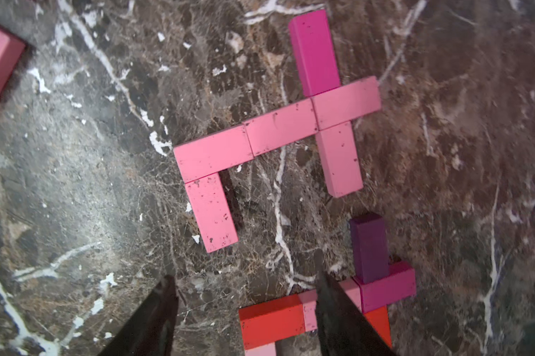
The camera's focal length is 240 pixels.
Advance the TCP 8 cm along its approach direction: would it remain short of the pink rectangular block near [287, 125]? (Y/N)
Y
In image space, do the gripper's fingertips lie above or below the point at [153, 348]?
above
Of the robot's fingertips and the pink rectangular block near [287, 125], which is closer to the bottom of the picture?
the robot's fingertips
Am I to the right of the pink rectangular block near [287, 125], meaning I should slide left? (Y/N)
N
